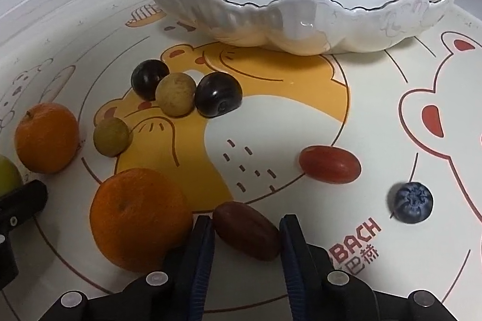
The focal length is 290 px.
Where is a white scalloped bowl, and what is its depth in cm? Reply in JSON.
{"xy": [406, 11], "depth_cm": 13.0}
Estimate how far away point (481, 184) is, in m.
0.13
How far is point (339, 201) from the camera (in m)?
0.14
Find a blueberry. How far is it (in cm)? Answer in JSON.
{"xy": [411, 196], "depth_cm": 12.0}
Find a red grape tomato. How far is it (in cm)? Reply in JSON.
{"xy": [330, 164], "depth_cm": 13.5}
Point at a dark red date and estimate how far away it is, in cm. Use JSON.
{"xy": [248, 230], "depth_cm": 11.4}
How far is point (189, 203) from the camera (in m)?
0.14
